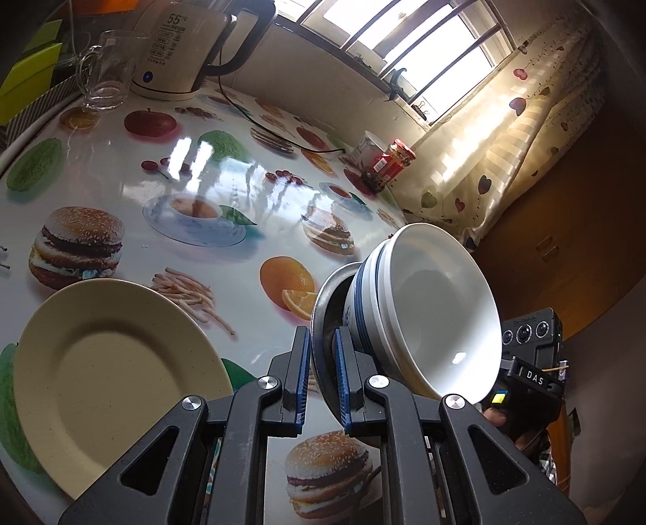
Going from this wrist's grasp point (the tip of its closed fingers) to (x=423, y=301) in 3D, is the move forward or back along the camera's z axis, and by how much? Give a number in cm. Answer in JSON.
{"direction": "forward", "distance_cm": 2.6}

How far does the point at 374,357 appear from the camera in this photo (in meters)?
0.10

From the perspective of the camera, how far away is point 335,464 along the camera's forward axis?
16.8 cm

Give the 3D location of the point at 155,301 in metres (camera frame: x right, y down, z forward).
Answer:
(-0.103, 0.019, 0.128)

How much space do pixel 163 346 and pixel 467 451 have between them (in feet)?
0.51

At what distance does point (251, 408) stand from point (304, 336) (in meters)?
0.05

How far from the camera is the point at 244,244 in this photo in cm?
24.3

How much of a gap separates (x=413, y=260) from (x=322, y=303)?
0.07 m

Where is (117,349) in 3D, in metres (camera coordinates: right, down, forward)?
(-0.122, 0.047, 0.106)

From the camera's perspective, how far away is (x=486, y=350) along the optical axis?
0.445 ft

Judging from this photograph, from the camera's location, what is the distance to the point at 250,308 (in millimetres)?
209

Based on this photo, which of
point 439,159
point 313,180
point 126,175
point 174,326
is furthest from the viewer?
point 439,159

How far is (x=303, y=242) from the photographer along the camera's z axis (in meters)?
0.30

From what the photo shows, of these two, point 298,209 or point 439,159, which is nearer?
point 298,209

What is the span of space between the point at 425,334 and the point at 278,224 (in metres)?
0.21

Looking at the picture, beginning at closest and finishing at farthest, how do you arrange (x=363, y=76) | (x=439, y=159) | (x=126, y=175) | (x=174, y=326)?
1. (x=174, y=326)
2. (x=126, y=175)
3. (x=363, y=76)
4. (x=439, y=159)

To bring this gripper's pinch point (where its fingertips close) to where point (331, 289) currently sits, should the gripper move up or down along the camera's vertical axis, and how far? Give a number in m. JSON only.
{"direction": "up", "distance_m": 0.025}

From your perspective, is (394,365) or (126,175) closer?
(394,365)

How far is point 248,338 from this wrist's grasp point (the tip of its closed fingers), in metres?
0.09

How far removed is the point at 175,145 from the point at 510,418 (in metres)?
0.49

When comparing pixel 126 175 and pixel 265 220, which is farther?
pixel 265 220

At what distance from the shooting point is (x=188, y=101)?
1.051ft

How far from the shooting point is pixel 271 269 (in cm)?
24.8

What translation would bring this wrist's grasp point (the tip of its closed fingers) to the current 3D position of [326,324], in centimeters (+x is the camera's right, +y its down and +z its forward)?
(0.3, -0.7, -0.3)

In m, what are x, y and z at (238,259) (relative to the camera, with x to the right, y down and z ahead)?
(-0.079, -0.012, 0.229)

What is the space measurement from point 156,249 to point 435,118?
2.958 ft

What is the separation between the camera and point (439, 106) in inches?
25.32
